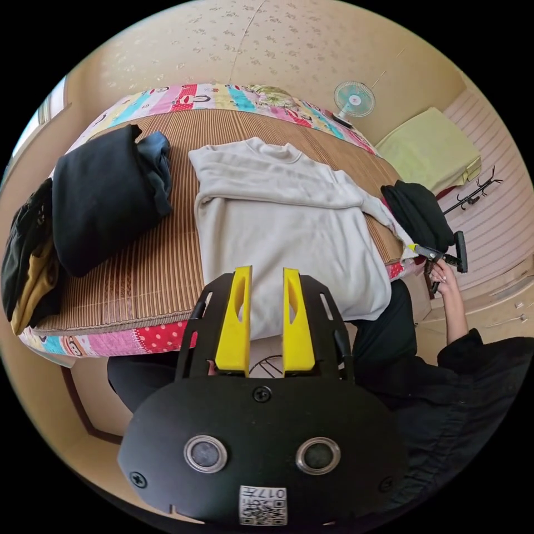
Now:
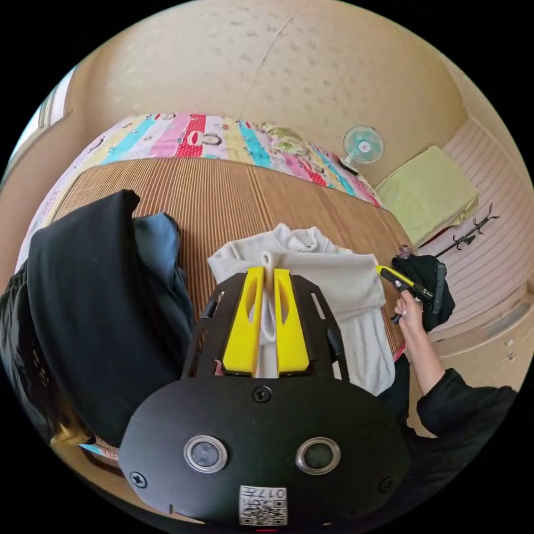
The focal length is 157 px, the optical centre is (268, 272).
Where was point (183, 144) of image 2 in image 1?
[177, 104]
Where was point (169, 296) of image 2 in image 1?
[155, 170]
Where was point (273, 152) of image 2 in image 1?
[259, 103]
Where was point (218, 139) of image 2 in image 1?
[207, 98]
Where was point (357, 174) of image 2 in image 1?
[351, 127]
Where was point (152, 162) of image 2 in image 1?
[150, 118]
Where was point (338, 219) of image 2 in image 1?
[319, 148]
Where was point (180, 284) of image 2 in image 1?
[164, 163]
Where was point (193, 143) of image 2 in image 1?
[185, 102]
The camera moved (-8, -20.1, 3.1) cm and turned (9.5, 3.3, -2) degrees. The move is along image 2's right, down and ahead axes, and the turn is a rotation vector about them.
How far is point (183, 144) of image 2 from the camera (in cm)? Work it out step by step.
In image 1: (177, 104)
Lens distortion: too large to triangulate
Estimated depth ≈ 43.6 cm
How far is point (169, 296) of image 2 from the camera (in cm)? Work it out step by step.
In image 1: (155, 170)
Lens distortion: too large to triangulate
Estimated depth ≈ 20.1 cm
